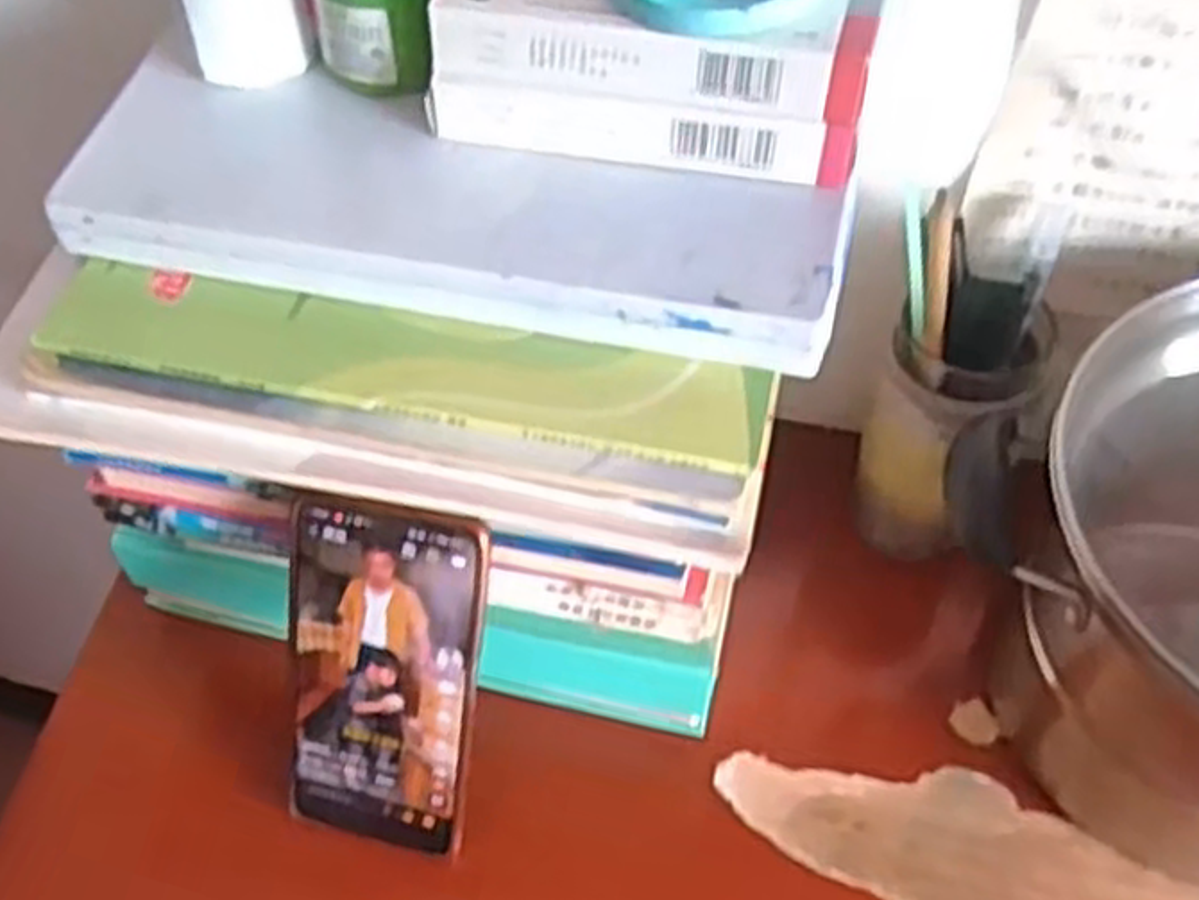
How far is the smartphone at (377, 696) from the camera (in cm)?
49.3
